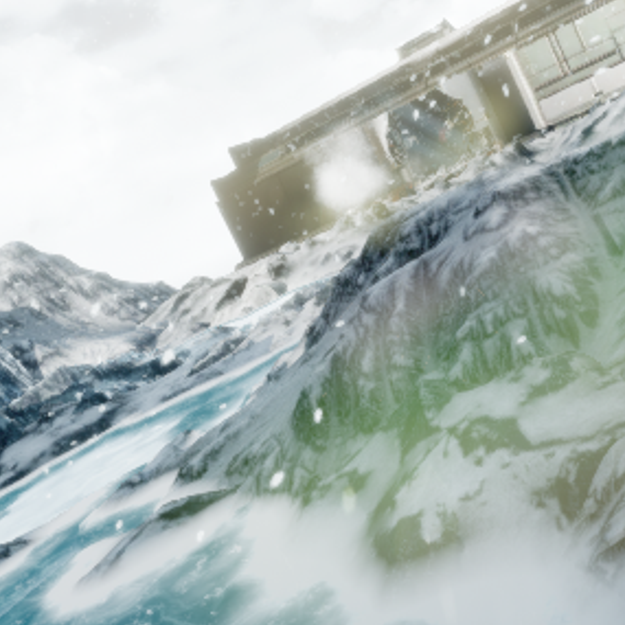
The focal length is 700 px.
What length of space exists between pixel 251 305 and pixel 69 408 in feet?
23.9

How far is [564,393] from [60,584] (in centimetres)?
493

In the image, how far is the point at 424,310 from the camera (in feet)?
19.4

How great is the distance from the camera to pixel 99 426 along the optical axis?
42.8 feet

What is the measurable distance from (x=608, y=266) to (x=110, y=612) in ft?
15.0

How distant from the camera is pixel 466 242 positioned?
5989 mm

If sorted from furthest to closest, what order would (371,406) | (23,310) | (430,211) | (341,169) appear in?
(23,310)
(341,169)
(430,211)
(371,406)

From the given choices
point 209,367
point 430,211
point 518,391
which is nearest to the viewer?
point 518,391

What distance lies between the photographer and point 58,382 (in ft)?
51.4

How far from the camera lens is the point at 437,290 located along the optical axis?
5.71 meters

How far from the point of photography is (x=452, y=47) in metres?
24.0

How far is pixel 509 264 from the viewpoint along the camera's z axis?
209 inches

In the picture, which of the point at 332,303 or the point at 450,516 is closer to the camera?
the point at 450,516

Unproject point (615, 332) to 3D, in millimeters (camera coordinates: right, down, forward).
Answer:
(1993, 133, 4399)

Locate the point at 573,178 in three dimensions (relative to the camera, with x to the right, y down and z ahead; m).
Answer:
(2.43, -1.24, 6.13)

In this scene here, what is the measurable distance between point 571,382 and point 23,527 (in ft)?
28.9

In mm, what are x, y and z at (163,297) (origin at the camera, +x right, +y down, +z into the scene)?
(-5670, -804, 29636)

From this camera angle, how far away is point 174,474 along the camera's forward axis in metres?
8.16

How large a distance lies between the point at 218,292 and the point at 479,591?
67.3 ft

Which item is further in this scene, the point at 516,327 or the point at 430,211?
the point at 430,211

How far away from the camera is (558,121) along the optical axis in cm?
2054

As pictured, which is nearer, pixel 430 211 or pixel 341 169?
pixel 430 211

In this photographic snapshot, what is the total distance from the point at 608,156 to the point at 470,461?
133 inches
